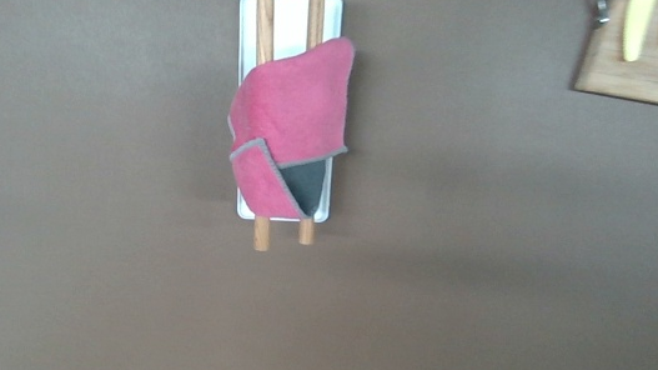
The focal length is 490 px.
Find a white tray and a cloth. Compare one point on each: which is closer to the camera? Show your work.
White tray: pixel (291, 5), depth: about 50.1 cm
Cloth: pixel (289, 103), depth: about 41.3 cm
Comparison: 41.3 < 50.1
Closer to the camera: cloth
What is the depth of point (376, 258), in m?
0.583
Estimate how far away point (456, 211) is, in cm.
56.2
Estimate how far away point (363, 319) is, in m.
0.607
